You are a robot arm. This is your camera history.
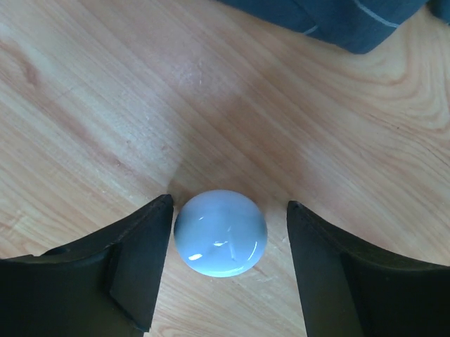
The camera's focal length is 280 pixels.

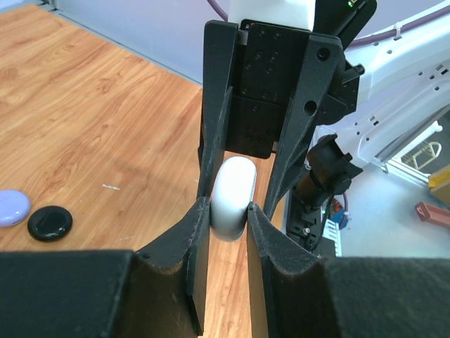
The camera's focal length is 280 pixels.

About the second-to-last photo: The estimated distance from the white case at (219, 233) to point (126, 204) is 0.061 m.
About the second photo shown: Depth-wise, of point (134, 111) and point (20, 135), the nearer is point (20, 135).
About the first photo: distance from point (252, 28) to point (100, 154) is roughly 0.098 m
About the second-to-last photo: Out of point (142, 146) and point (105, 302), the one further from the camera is point (142, 146).
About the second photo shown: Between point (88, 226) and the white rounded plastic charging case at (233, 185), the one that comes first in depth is the white rounded plastic charging case at (233, 185).
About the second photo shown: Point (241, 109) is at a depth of 0.208 m.
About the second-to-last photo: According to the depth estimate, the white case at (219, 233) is 0.128 m from the camera.
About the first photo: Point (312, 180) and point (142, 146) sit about 0.092 m from each other.
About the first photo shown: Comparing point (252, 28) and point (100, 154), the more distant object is point (100, 154).
